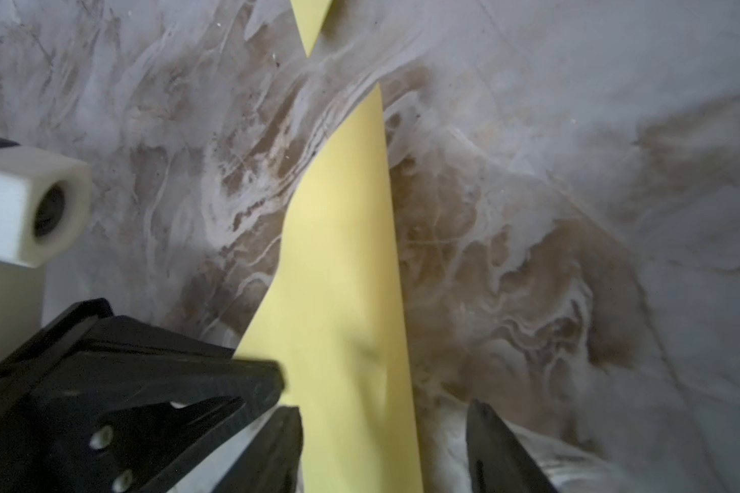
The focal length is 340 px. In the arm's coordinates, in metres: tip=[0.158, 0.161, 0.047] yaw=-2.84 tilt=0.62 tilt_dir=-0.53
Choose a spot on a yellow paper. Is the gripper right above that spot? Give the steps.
Yellow paper: pixel (329, 326)
Spot straight below the gripper: (431, 370)
Gap right in the picture: about -0.035 m
Gap up in the picture: about 0.015 m
Picture right, in the arm's axes = (cos(yaw), sin(yaw)) = (cos(-2.84), sin(-2.84)) = (-0.955, -0.297)
Picture up, in the arm's axes = (-sin(yaw), cos(yaw)) = (0.297, -0.955)
Move = gap right * picture right + gap up * picture up = -0.035 * (-0.955, -0.297) + 0.015 * (0.297, -0.955) = (0.038, -0.004) m
Goal = tip + move = (0.158, 0.161) + (0.038, -0.004) = (0.196, 0.157) m
Distance to move = sqrt(0.038^2 + (-0.004)^2) = 0.038 m
Lined up (within 0.02 m)? 0.038 >= 0.02, so no
